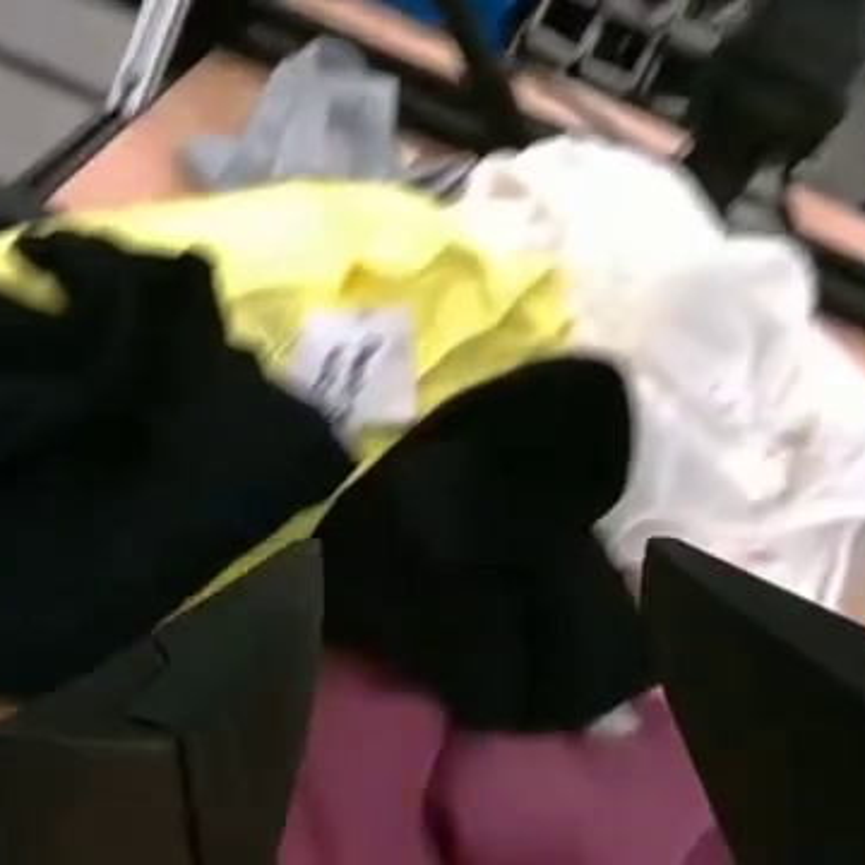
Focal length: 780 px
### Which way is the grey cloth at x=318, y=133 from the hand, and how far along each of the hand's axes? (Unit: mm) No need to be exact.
60 to the left, 62 up, 381 forward

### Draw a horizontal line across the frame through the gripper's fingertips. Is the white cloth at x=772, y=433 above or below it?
above

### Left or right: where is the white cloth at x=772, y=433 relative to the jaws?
right

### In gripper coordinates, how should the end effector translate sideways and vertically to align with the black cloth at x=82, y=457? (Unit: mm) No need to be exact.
117 to the left, 42 down

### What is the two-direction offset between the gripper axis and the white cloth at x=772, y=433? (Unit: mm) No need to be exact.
176 to the right, 81 down

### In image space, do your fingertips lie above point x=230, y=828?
yes

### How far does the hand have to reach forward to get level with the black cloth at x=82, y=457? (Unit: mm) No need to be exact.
143

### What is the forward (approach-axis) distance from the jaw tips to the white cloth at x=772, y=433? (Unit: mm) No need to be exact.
273

